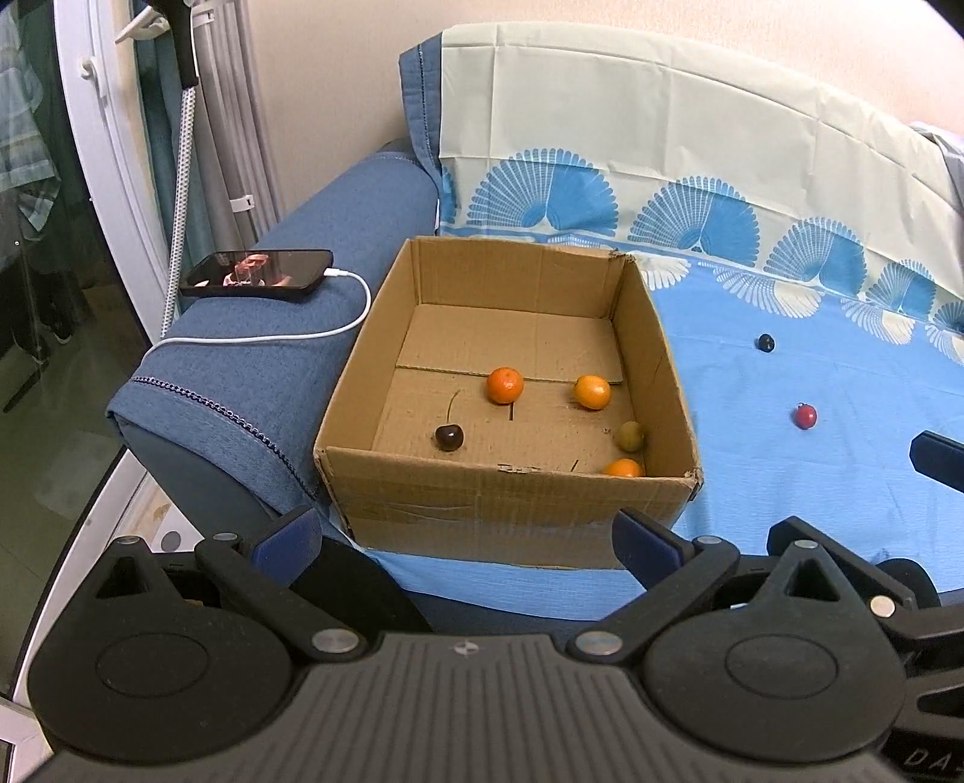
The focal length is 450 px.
1. Hey, how wide's the orange fruit located at (x=503, y=384) in cm? No need to be exact.
~4 centimeters.
